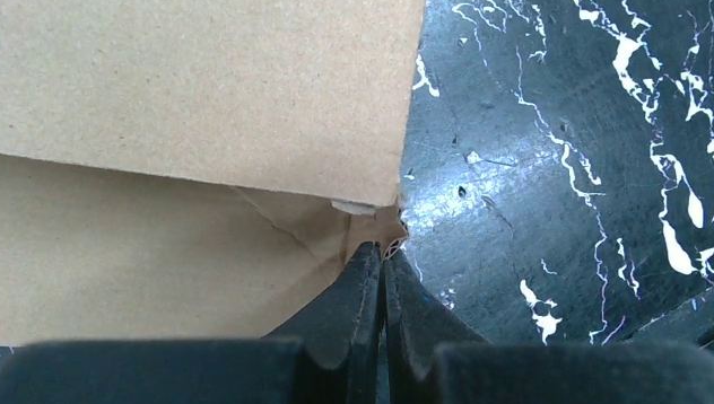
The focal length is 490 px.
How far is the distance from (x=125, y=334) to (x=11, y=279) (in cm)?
3.7

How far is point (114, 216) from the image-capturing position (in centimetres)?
15.9

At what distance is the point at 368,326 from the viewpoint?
86 millimetres

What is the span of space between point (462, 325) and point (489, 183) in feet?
0.357

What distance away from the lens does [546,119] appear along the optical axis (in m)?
0.183

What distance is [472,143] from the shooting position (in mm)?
181

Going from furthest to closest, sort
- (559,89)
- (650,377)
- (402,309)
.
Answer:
(559,89) → (402,309) → (650,377)

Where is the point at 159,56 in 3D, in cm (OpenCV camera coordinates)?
(-4.0, -3.0, 10.3)

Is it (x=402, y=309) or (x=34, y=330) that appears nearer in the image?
(x=402, y=309)

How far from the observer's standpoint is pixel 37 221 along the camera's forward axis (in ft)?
0.510

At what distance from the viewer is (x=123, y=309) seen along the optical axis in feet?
0.534

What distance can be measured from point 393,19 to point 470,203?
3.62 inches

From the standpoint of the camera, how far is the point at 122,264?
0.161 meters

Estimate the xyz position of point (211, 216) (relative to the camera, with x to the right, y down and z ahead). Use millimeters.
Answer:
(-48, 5, 164)

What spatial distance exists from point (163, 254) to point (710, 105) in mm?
217

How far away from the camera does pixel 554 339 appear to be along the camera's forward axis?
0.633 ft

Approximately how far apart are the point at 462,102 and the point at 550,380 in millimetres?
157

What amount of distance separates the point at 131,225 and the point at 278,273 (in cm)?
4.9

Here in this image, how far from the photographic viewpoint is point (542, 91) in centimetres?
18.1

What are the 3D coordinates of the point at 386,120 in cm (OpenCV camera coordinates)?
(0.7, -1.8, 11.0)

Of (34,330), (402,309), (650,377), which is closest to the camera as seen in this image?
(650,377)

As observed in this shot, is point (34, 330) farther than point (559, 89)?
No

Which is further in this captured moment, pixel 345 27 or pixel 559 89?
pixel 559 89
